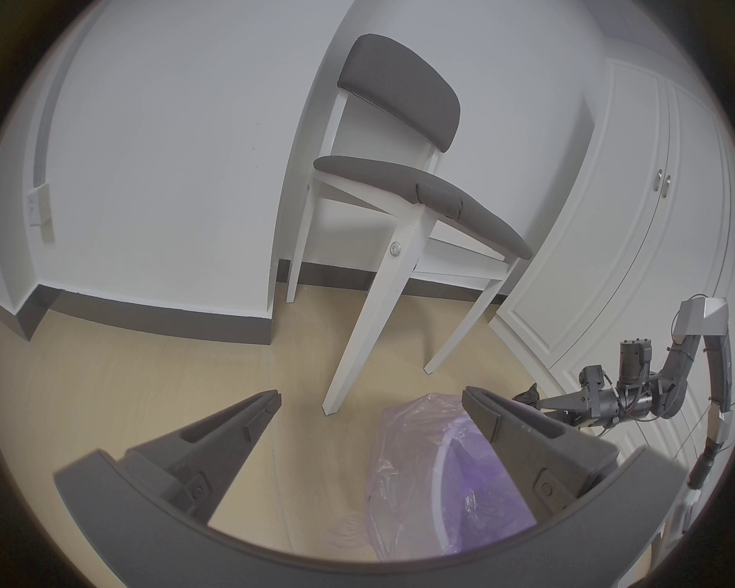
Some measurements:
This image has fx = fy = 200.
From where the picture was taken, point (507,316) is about 0.884 meters away.
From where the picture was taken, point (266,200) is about 0.284 meters away.
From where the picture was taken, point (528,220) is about 0.876 meters away.
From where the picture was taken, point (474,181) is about 0.665 meters away.
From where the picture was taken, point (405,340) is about 0.669 meters away.
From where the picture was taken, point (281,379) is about 0.405 meters away.
